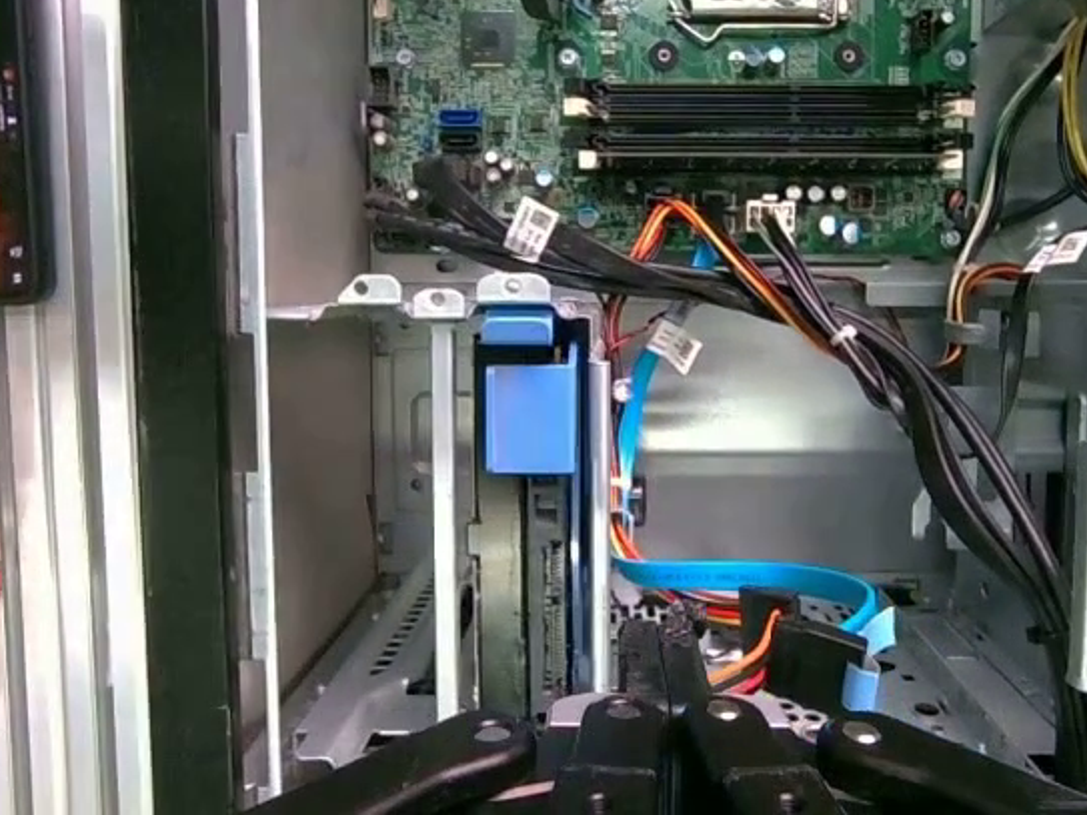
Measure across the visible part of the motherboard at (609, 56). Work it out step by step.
Real span ~ 24.3 cm
Edge pixels: (369, 56), (969, 56)
Apparent span = 969 - 369 = 600 px
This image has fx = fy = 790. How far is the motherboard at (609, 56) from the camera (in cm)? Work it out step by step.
Distance from the camera = focal length * real span / apparent span = 790 * 24.3 / 600 = 32.0 cm
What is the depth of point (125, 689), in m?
0.362
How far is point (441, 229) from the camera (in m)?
0.271
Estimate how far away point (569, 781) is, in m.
0.092
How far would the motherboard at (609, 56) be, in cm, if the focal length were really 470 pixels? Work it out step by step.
Distance from the camera = focal length * real span / apparent span = 470 * 24.3 / 600 = 19.0 cm
